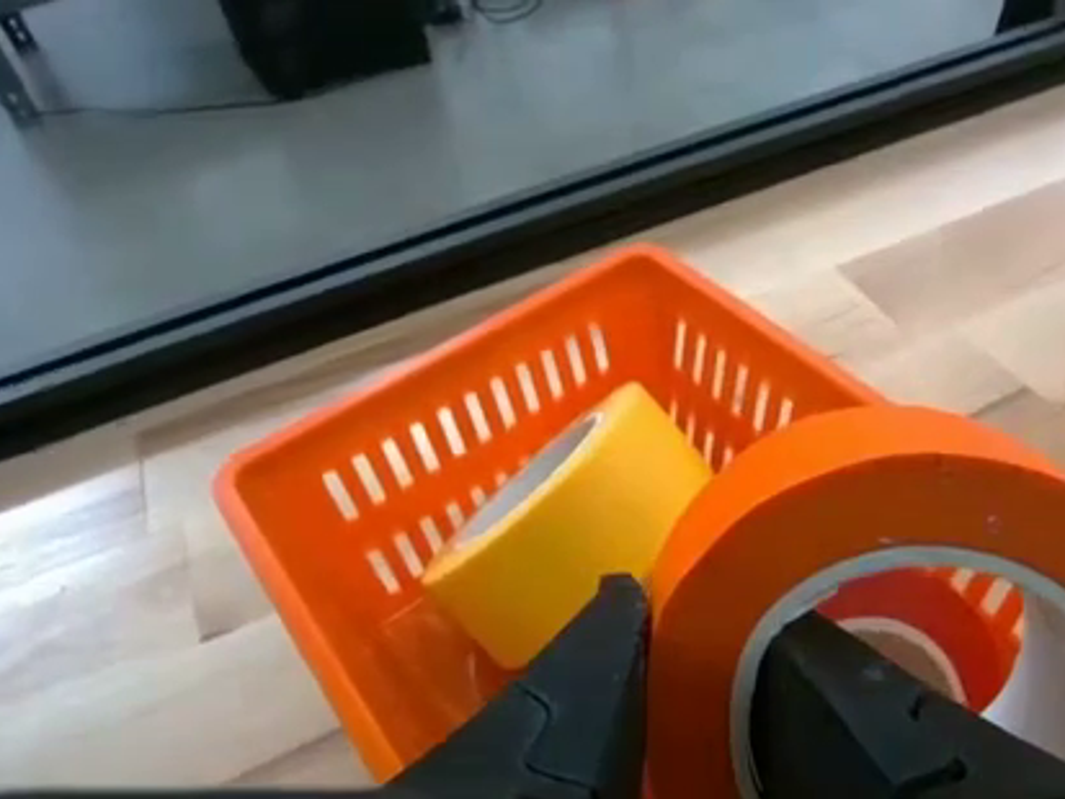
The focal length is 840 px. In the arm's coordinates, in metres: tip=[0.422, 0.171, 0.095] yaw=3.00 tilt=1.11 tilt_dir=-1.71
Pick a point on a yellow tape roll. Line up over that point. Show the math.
Yellow tape roll: at (573, 524)
Spot straight below the gripper: (695, 618)
Gap right in the picture ≈ -0.019 m
Gap up in the picture ≈ 0.039 m
Picture right, in the arm's axes = (cos(yaw), sin(yaw)) = (cos(3.00), sin(3.00)) = (-0.990, 0.141)
Picture up, in the arm's axes = (-sin(yaw), cos(yaw)) = (-0.141, -0.990)
Move = gap right × picture right + gap up × picture up = -0.019 × (-0.990, 0.141) + 0.039 × (-0.141, -0.990) = (0.013, -0.041) m
Target = tip + move = (0.422, 0.171) + (0.013, -0.041) = (0.435, 0.130) m
Distance to move = √(0.013² + (-0.041)²) = 0.043 m
Lined up before the move (within 0.02 m)? 0.043 ≥ 0.02, so no
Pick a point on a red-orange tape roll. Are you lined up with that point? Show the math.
Red-orange tape roll: at (888, 488)
Spot straight below the gripper: (695, 618)
Gap right in the picture ≈ 0.018 m
Gap up in the picture ≈ -0.005 m (measured in the arm's xy plane; from this camera angle, the point appears above the landing spot)
Picture right, in the arm's axes = (cos(yaw), sin(yaw)) = (cos(3.00), sin(3.00)) = (-0.990, 0.141)
Picture up, in the arm's axes = (-sin(yaw), cos(yaw)) = (-0.141, -0.990)
Move = gap right × picture right + gap up × picture up = 0.018 × (-0.990, 0.141) + (-0.005) × (-0.141, -0.990) = (-0.017, 0.007) m
Target = tip + move = (0.422, 0.171) + (-0.017, 0.007) = (0.405, 0.178) m
Distance to move = √((-0.017)² + 0.007²) = 0.018 m
Lined up (within 0.02 m)? 0.018 < 0.02, so yes
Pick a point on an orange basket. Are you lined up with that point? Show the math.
Orange basket: at (362, 485)
Spot straight below the gripper: (695, 618)
Gap right in the picture ≈ -0.067 m
Gap up in the picture ≈ 0.065 m
Picture right, in the arm's axes = (cos(yaw), sin(yaw)) = (cos(3.00), sin(3.00)) = (-0.990, 0.141)
Picture up, in the arm's axes = (-sin(yaw), cos(yaw)) = (-0.141, -0.990)
Move = gap right × picture right + gap up × picture up = -0.067 × (-0.990, 0.141) + 0.065 × (-0.141, -0.990) = (0.057, -0.074) m
Target = tip + move = (0.422, 0.171) + (0.057, -0.074) = (0.479, 0.097) m
Distance to move = √(0.057² + (-0.074)²) = 0.093 m
Lined up (within 0.02 m)? 0.093 ≥ 0.02, so no
